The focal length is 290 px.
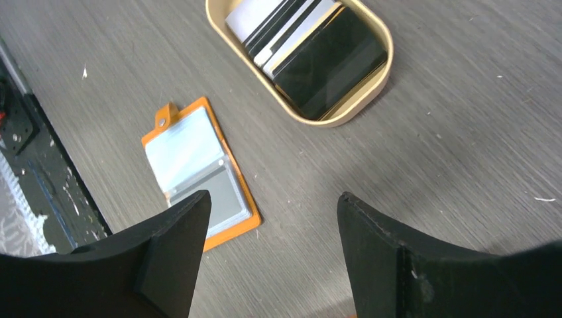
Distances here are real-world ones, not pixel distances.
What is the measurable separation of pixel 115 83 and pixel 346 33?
0.309 m

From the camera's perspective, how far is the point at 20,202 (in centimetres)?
44.4

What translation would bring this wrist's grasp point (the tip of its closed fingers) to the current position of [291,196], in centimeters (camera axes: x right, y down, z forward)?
(1.8, 1.6, 14.2)

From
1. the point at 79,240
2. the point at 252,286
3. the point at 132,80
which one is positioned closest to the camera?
the point at 252,286

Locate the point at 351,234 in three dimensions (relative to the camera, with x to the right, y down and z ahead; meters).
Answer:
(0.031, 0.030, 0.121)

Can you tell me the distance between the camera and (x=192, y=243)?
0.119m

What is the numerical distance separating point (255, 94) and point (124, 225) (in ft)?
0.800

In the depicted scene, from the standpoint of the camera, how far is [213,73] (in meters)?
0.326

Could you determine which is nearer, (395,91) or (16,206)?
(395,91)

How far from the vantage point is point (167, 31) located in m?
0.350

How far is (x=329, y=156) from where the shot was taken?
10.95 inches

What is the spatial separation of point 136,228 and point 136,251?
2.2 cm

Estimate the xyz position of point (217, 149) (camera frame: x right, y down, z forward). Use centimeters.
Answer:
(-6.5, -1.4, 31.2)

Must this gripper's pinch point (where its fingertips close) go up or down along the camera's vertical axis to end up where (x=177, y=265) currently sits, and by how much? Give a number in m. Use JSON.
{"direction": "down", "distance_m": 0.019}

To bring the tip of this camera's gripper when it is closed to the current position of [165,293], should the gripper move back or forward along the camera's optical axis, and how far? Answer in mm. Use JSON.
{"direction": "back", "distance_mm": 58}

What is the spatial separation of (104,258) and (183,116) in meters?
0.292

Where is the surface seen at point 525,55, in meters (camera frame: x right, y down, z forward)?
(0.195, -0.084, 0.223)

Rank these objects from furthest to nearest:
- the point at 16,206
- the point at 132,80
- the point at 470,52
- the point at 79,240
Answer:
the point at 16,206
the point at 79,240
the point at 132,80
the point at 470,52

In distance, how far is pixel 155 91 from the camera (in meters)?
0.356

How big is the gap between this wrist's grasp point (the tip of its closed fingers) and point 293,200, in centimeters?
14.4

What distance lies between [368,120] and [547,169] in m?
0.139

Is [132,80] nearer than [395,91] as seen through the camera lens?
No

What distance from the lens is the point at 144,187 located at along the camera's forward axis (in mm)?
361

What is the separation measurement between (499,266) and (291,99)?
223 millimetres

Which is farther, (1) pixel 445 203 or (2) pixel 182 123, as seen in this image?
(2) pixel 182 123

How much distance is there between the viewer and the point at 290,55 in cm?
25.7

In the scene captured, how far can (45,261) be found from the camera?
4.5cm
